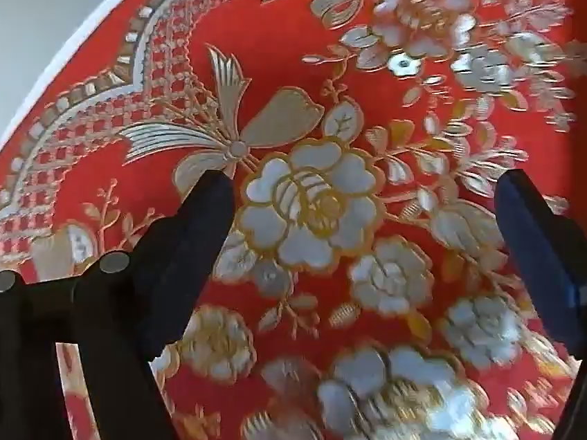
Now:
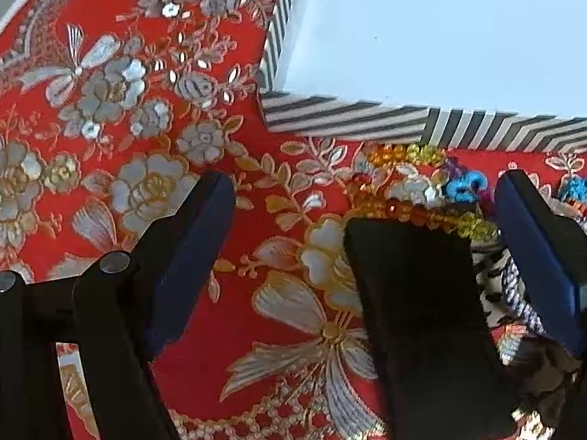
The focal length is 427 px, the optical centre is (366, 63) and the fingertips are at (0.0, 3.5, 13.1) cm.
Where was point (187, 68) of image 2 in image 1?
[450, 189]
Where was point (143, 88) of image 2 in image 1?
[373, 214]
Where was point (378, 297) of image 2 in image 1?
out of view
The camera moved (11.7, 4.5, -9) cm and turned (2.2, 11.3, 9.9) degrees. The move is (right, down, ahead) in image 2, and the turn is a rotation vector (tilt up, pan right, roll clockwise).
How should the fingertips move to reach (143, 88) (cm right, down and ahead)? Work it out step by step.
Match in image 1: (373, 214)
Lens distortion: too large to triangulate
Estimated depth: about 23.1 cm
Right of the camera: about -13.4 cm
Down from the camera: about 1.5 cm
Offset = (right, down, depth) - fingertips = (-13.4, 1.5, 23.1) - (0.0, 3.5, 13.1) = (-13.4, -2.0, 10.0) cm
If I closed now, would that point be between the fingertips? no
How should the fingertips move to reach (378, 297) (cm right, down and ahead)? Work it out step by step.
Match in image 1: out of view, so can't triangulate
Estimated depth: about 14.1 cm
Right of the camera: about 0.5 cm
Down from the camera: about 8.6 cm
Offset = (right, down, depth) - fingertips = (0.5, 8.6, 14.1) - (0.0, 3.5, 13.1) = (0.5, 5.1, 1.0) cm
If I closed now, would that point be between the fingertips? no
